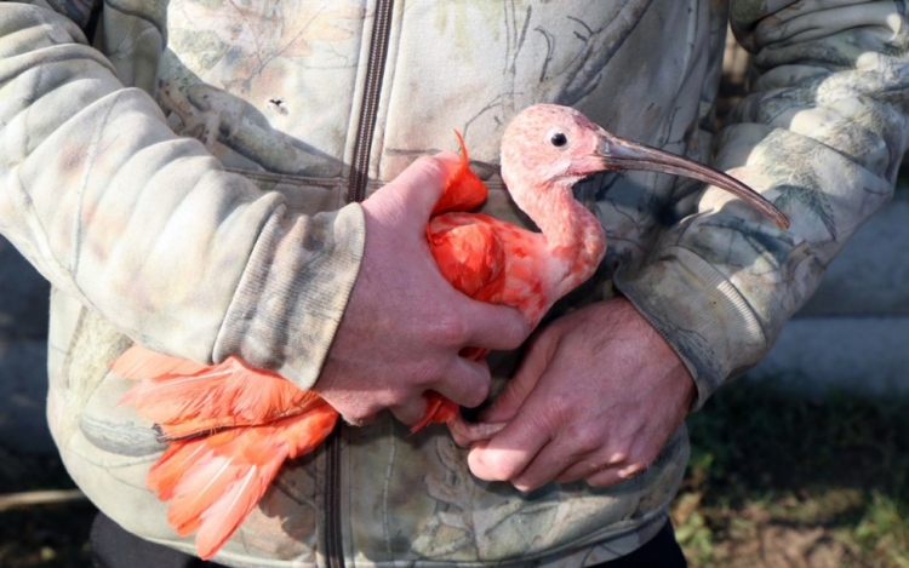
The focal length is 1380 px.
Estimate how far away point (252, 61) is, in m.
0.81
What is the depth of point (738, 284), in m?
0.86
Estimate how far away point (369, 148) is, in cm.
81.7
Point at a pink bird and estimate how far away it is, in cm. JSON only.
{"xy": [466, 250], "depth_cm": 81.0}
